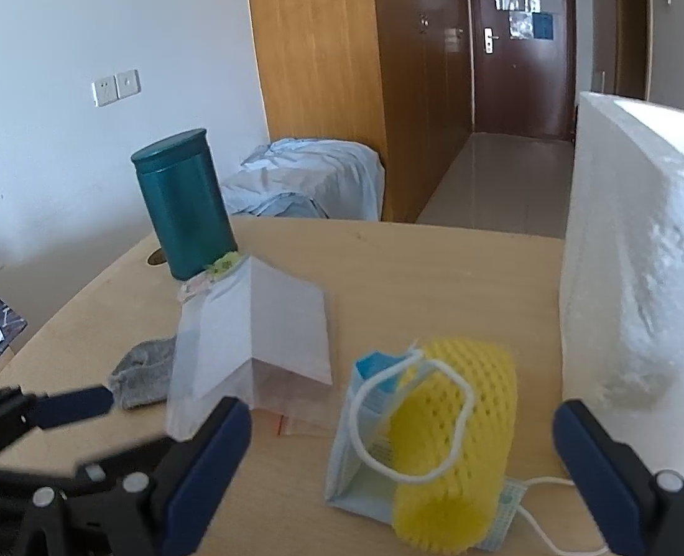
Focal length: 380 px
Looking at this photo, what's the depth of the point at (563, 487) in millimeters? Return JSON. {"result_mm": 147}
Give me the range from the camera to the point at (387, 3). Measure in millimeters. Return JSON. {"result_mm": 1274}
For my depth test, please say which of the point at (625, 308) and the point at (674, 173) is the farther object. Return JSON. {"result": "point at (625, 308)"}
